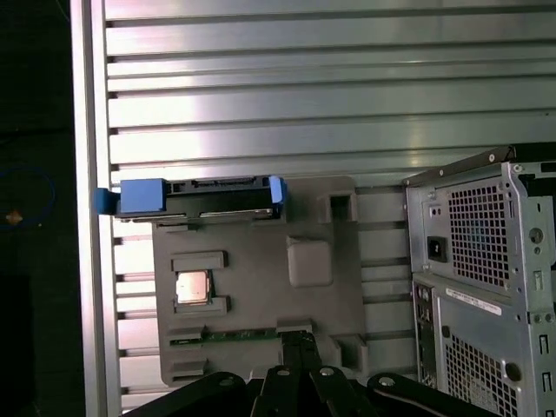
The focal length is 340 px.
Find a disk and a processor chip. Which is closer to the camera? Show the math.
Disk: pixel (195, 196), depth ≈ 21.7 cm
Processor chip: pixel (193, 289), depth ≈ 35.1 cm
Compare the depths: 21.7 < 35.1
Closer to the camera: disk
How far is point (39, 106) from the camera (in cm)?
118.7
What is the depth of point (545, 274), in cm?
20.4
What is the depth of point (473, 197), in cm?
27.3
